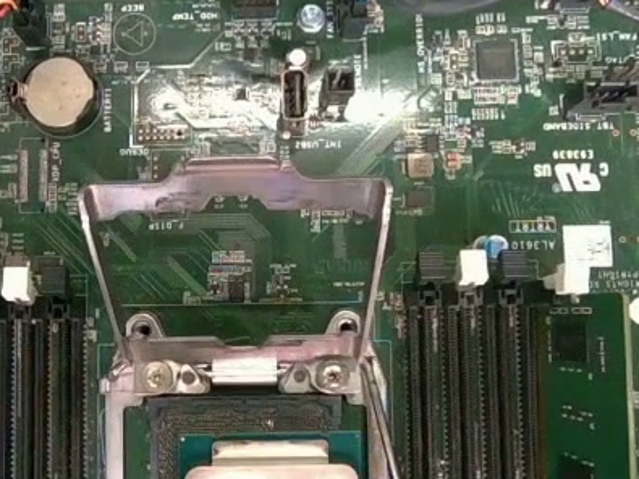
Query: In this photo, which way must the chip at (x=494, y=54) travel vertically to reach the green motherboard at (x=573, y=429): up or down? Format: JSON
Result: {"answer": "down"}
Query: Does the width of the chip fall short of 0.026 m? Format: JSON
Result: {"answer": true}
